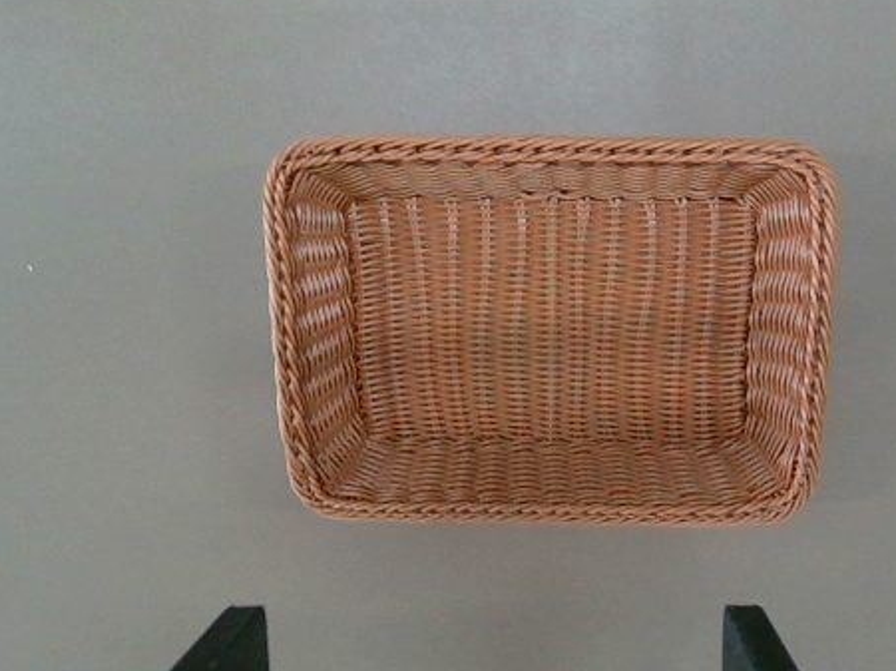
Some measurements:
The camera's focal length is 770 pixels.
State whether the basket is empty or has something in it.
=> Empty
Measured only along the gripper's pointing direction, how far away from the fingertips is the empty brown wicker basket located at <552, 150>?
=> approximately 30.0 cm
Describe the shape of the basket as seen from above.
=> It is a rectangle with rounded corners.
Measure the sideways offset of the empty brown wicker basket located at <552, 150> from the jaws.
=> 1.4 cm to the right
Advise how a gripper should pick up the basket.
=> Grip the braided rim firmly but gently, and lift it slowly so it stays level.
